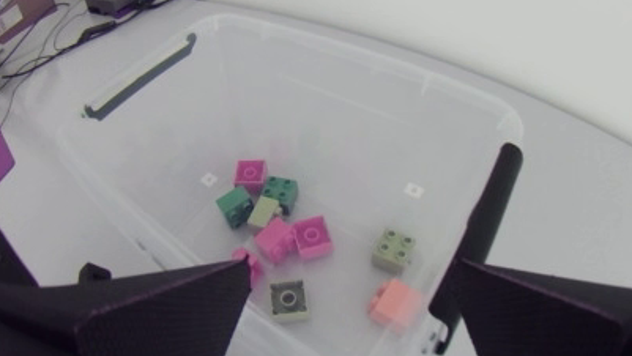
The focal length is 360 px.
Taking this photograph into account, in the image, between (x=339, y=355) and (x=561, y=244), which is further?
(x=561, y=244)

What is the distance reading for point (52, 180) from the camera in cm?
43.1

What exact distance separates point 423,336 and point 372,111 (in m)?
0.177

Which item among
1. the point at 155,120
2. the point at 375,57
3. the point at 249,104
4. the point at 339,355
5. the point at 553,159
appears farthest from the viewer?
the point at 553,159

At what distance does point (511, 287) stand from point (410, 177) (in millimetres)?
207

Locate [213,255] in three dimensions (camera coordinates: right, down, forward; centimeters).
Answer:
(-10.3, 7.7, 34.3)

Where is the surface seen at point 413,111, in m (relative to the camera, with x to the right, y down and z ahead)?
(0.067, -0.046, 0.238)

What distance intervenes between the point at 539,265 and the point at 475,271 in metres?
0.289

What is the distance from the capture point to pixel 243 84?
1.076 ft

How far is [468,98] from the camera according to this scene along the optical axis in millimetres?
209

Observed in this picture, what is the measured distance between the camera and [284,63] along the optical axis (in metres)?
0.285

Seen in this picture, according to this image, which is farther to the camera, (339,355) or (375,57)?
(339,355)

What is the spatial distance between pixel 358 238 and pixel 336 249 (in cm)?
2.5

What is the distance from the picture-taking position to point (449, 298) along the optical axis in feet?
0.398

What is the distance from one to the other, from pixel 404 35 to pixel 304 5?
208mm

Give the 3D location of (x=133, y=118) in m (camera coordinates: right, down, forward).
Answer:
(-0.158, -0.050, 0.277)

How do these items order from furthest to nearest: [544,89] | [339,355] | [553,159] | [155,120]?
[544,89] → [553,159] → [155,120] → [339,355]

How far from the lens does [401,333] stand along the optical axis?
28.1 centimetres

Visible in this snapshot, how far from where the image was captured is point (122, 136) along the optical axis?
274mm

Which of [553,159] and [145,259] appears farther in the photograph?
[553,159]

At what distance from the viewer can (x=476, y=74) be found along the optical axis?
50.7 centimetres

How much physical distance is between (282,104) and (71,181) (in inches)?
13.67

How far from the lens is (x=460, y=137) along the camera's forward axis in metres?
0.227
